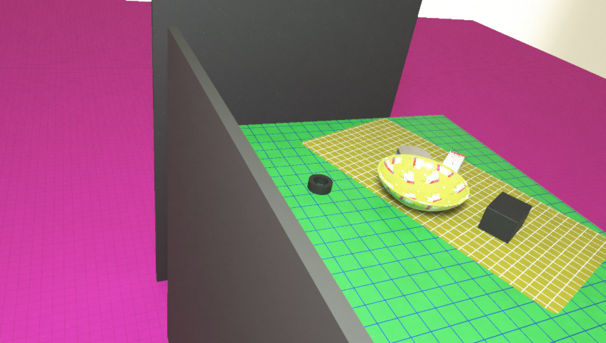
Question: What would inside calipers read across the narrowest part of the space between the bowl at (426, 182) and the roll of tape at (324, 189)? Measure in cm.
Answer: around 9.6 centimeters

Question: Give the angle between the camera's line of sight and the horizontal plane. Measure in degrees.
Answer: around 32°

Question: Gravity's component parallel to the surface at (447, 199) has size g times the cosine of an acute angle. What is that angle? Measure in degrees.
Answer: around 53°

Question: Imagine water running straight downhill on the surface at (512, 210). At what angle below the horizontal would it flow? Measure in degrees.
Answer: around 0°

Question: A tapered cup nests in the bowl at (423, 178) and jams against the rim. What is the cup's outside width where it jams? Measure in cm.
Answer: around 18.6 centimeters

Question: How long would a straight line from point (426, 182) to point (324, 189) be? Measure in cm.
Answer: around 24.5 centimeters

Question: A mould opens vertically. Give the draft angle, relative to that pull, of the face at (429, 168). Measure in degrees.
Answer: around 40°

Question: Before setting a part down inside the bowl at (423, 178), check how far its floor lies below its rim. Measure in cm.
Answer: around 5.3 centimeters

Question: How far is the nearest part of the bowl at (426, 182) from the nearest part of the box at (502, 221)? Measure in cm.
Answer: around 4.0 centimeters

